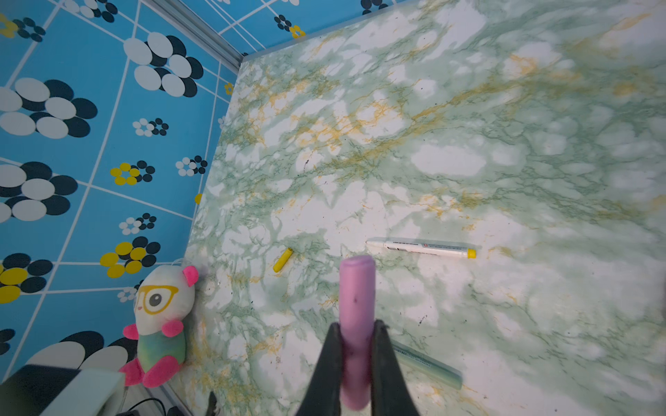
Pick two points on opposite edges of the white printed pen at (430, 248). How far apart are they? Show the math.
True size ≈ 12.3 cm
Opposite edges: (366, 241), (476, 253)
Apparent size = sqrt((476 - 366)^2 + (253 - 241)^2) = 111 px
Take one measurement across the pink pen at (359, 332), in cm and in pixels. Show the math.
True size ≈ 1.1 cm
Opposite edges: (340, 332), (372, 333)
Apparent size = sqrt((372 - 340)^2 + (333 - 332)^2) = 32 px
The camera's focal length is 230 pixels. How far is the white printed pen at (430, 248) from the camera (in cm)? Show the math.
Depth = focal length * true size / apparent size = 230 * 12.3 / 111 = 25.5 cm
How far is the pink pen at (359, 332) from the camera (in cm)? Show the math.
Depth = focal length * true size / apparent size = 230 * 1.1 / 32 = 7.9 cm
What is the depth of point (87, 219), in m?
0.451
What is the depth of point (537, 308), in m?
0.211
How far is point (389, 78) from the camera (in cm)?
35.3
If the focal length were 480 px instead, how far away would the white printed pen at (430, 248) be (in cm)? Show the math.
Depth = focal length * true size / apparent size = 480 * 12.3 / 111 = 53.2 cm
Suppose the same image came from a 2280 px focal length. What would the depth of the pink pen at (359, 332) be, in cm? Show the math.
Depth = focal length * true size / apparent size = 2280 * 1.1 / 32 = 78.4 cm
